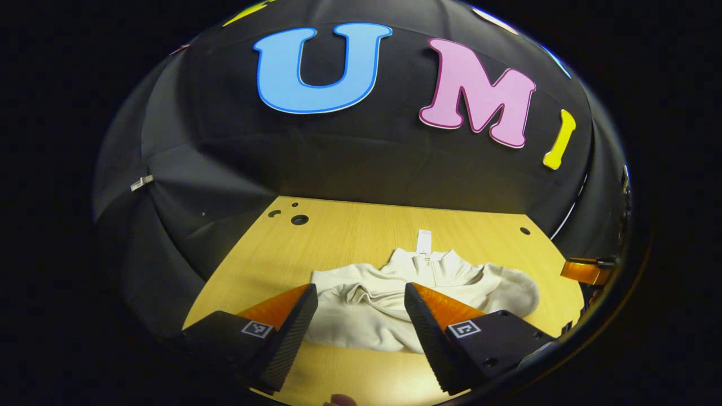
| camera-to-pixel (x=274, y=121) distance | 31.8 centimetres |
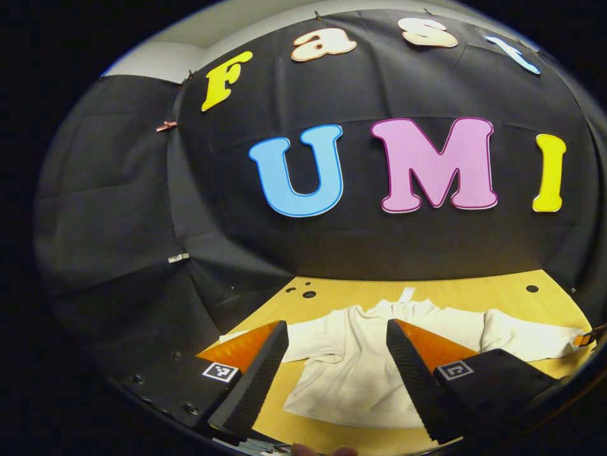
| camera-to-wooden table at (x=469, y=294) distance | 46.2 centimetres |
